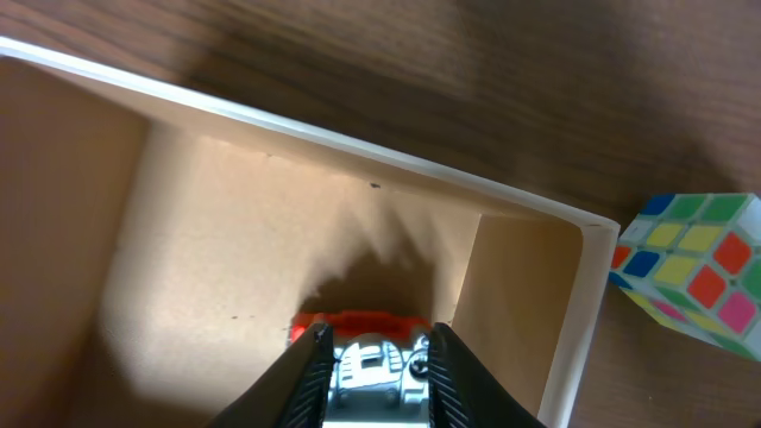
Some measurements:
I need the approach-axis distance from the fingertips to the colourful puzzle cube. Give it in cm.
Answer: roughly 7.4 centimeters
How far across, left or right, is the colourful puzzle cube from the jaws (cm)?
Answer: 13.8 centimeters to the right
